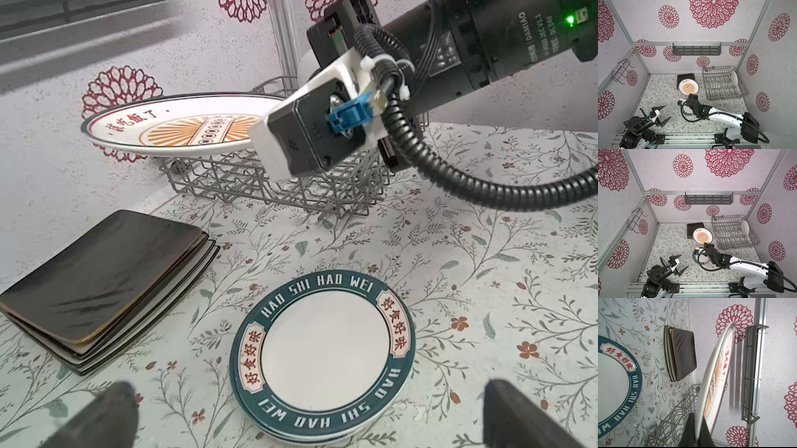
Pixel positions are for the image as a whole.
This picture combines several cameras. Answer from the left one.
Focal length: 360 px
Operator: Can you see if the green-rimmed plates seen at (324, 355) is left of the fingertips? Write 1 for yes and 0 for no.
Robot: 0
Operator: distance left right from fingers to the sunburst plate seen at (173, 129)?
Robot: 4.5 inches to the left
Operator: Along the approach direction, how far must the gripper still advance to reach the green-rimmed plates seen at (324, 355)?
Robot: 8.0 inches
